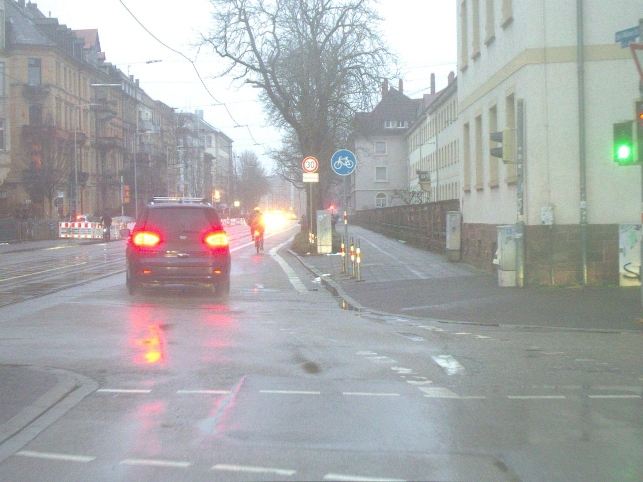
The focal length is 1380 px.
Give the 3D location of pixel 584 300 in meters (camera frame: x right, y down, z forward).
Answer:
(4.18, 0.94, 21.86)

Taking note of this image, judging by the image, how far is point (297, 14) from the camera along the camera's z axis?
52624 mm

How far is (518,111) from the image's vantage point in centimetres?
2648

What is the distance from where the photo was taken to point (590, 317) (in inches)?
783

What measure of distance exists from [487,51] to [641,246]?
33.1 ft

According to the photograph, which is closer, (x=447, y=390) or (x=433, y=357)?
(x=447, y=390)

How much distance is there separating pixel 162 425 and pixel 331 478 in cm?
224

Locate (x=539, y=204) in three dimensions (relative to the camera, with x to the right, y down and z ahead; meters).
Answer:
(3.80, -0.63, 23.90)

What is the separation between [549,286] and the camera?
2368cm

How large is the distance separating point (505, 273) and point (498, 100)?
3896 millimetres

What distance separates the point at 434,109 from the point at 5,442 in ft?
76.7

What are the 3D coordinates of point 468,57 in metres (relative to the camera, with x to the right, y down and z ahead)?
(3.81, -4.72, 35.62)

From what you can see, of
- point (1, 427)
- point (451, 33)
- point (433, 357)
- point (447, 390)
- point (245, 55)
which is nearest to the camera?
point (1, 427)

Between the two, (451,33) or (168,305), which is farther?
(451,33)

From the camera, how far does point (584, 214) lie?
23.6 metres

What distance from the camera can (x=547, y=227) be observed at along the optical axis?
2373 cm

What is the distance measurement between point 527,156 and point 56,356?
14.0m

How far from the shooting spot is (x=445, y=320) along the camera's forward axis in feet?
67.7

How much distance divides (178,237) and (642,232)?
26.3 feet

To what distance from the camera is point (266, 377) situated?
12.9 meters

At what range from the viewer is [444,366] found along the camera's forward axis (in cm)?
1397

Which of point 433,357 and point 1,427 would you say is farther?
point 433,357

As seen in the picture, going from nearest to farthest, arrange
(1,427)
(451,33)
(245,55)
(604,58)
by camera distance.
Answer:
1. (1,427)
2. (604,58)
3. (451,33)
4. (245,55)
